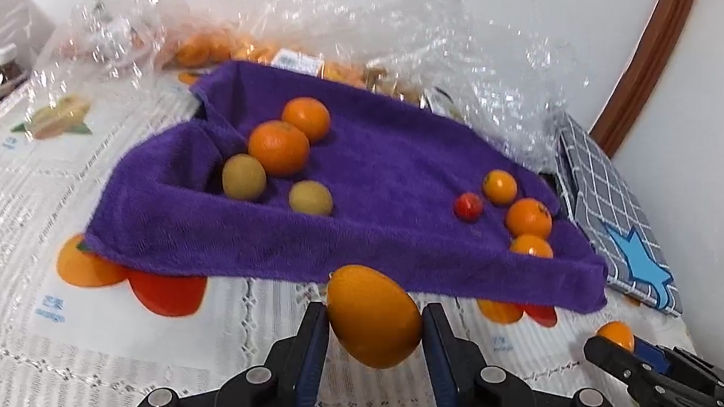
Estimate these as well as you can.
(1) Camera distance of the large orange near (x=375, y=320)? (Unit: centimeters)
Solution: 11.0 cm
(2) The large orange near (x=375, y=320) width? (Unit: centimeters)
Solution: 4.1 cm
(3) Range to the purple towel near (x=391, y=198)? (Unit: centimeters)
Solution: 25.0 cm
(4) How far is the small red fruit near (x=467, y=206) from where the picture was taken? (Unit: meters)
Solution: 0.258 m
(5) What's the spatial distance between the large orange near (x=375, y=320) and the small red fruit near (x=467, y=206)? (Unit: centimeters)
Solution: 17.2 cm
